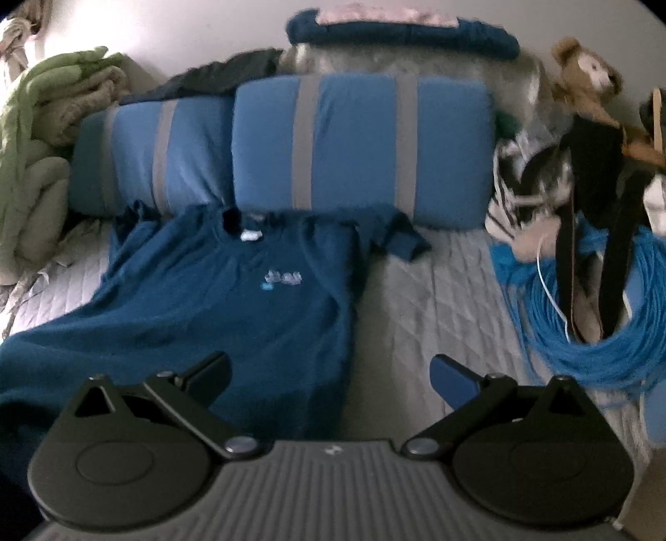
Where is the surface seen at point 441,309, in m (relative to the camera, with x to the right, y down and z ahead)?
(0.166, 0.042, 0.446)

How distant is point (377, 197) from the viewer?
61.6cm

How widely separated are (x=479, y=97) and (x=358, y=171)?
1.018ft

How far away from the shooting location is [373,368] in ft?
1.216

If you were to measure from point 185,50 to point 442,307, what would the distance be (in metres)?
1.127

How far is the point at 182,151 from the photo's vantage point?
0.633m

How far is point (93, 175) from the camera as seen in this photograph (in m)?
0.647

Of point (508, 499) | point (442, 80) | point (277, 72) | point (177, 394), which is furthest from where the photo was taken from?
point (277, 72)

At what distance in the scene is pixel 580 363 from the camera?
31.3 centimetres

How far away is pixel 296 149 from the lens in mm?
604

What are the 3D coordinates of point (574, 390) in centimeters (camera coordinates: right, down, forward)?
(7.2, 3.3, 6.7)

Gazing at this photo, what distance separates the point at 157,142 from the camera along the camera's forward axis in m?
0.626

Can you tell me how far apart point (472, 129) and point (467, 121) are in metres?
0.019

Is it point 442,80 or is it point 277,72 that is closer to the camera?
point 442,80

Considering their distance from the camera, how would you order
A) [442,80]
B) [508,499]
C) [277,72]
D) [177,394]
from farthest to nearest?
[277,72] → [442,80] → [177,394] → [508,499]

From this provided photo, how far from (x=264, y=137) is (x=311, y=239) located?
265mm

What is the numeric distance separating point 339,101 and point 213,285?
1.428 ft

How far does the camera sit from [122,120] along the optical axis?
23.93 inches

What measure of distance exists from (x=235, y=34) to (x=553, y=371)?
3.853 ft

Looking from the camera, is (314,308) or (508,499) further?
(314,308)

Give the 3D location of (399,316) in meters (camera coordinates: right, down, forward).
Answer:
(0.098, 0.050, 0.438)

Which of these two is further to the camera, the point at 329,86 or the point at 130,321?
the point at 329,86

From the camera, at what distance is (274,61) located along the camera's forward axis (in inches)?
24.37
